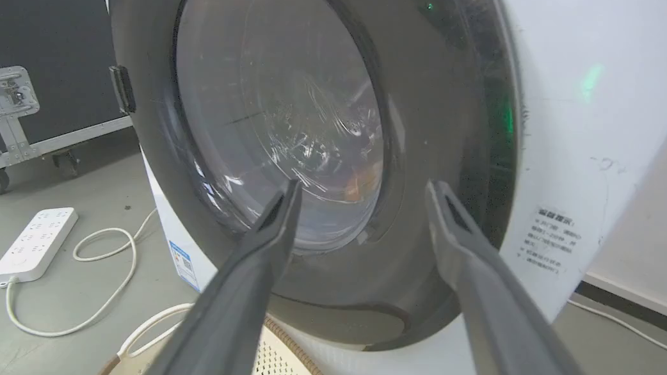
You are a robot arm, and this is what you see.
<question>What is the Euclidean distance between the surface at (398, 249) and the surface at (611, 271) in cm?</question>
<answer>72.7 centimeters</answer>
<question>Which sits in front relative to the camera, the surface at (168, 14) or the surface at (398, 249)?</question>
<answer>the surface at (398, 249)</answer>
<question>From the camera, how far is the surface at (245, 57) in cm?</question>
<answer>34.8 centimeters</answer>
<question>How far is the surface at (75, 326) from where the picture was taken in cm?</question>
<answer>63.6 centimeters</answer>
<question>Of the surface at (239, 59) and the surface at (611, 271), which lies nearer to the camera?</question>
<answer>the surface at (239, 59)</answer>
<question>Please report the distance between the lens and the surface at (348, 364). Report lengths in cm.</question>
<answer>43.5 centimeters</answer>
